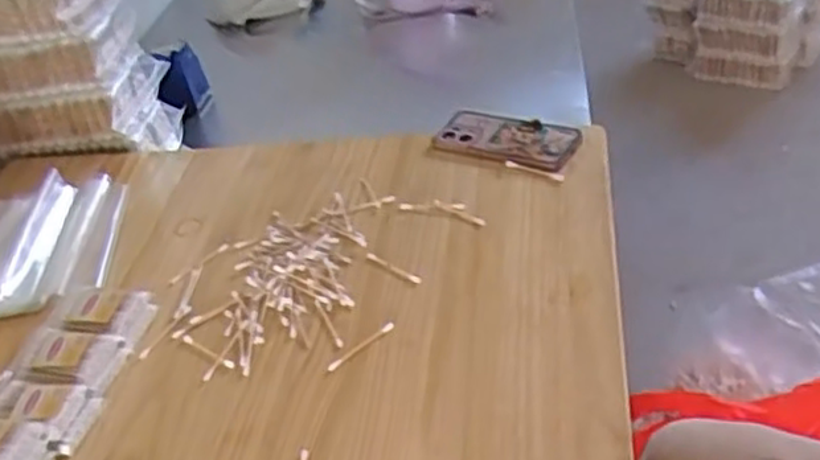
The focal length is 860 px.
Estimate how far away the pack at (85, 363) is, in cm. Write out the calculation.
Edges: (26, 353), (119, 371)
Actual span parallel to the image plane: about 8.6 cm
Span in the image = sqrt((119 - 26)^2 + (371 - 353)^2) = 95 px
Distance from the camera = focal length * actual span / span in the image = 860 * 8.6 / 95 = 77.9 cm
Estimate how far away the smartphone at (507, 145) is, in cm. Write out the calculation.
Edges: (443, 126), (575, 152)
Actual span parallel to the image plane: about 15.5 cm
Span in the image = sqrt((575 - 443)^2 + (152 - 126)^2) = 135 px
Distance from the camera = focal length * actual span / span in the image = 860 * 15.5 / 135 = 98.7 cm
